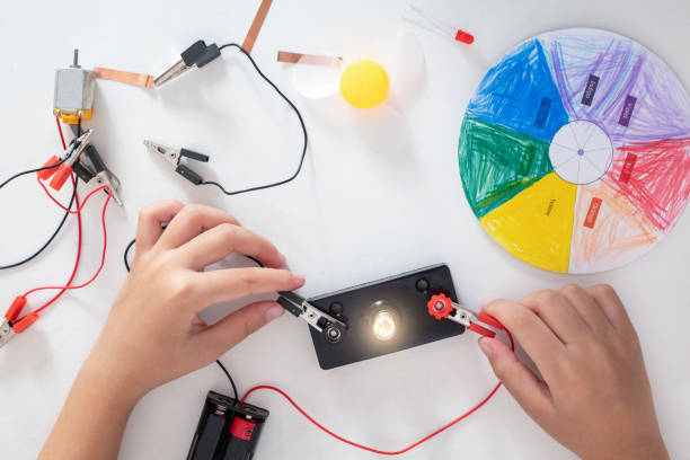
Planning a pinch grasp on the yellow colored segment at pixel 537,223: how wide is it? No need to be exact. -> 0.05 m
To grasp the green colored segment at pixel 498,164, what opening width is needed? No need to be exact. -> 0.05 m
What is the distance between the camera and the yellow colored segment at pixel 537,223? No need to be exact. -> 0.35 m
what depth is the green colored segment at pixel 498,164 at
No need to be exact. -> 0.35 m
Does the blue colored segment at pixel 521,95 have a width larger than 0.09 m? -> nope
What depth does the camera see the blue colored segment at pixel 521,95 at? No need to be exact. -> 0.34 m
